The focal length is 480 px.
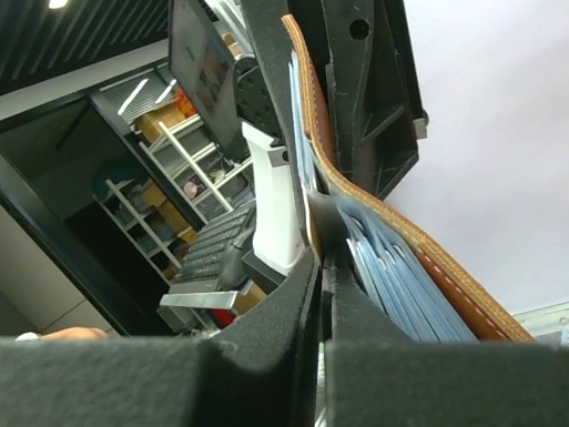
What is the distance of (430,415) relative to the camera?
0.030 metres

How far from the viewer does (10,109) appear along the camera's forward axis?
3.974 m

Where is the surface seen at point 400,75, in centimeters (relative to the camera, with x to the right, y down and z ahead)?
(5.2, -6.1, 20.6)

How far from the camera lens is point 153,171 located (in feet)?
15.217

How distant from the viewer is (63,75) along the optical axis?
14.295 feet

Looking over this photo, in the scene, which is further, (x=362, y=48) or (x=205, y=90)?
(x=205, y=90)

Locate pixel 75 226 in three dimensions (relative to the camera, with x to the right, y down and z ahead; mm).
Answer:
(-1828, 113, 4499)

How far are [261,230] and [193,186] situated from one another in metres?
4.236

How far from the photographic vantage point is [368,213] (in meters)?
0.115

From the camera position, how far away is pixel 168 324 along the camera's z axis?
177.69 inches

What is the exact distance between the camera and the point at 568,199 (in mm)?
591

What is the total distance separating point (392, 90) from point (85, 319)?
4.334 metres

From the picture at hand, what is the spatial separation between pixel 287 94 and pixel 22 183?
4.339m

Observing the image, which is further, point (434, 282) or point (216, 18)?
point (216, 18)

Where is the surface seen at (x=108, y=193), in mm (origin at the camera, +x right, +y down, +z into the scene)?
(-1674, -197, 4833)

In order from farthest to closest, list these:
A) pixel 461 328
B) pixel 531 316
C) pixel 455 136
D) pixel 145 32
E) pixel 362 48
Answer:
pixel 145 32 > pixel 531 316 > pixel 455 136 > pixel 362 48 > pixel 461 328

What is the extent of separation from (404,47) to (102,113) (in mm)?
4758

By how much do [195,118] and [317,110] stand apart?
4.714 meters

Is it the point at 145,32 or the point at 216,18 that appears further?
the point at 145,32

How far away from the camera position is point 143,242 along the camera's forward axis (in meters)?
4.888

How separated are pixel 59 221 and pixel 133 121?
1100 millimetres

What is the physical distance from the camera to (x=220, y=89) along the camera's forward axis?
67.4cm

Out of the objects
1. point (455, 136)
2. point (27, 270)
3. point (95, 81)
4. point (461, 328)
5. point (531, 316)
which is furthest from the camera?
point (95, 81)
